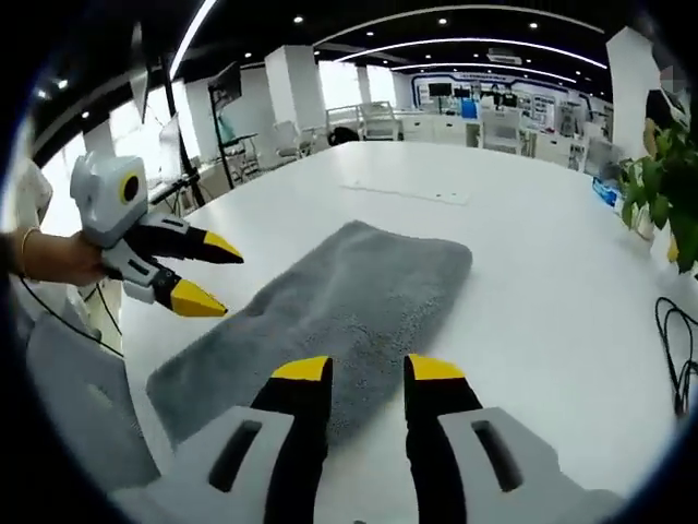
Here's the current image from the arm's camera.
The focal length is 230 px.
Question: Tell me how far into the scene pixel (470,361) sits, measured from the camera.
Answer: 0.5 feet

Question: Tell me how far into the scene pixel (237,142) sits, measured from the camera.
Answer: 5.2 feet

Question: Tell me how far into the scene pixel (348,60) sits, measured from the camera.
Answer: 14.7 feet

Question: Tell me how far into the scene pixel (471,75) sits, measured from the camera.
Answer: 14.8 feet

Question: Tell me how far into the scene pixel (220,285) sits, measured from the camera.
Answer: 0.9 feet

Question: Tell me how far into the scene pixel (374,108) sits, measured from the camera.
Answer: 8.4 feet

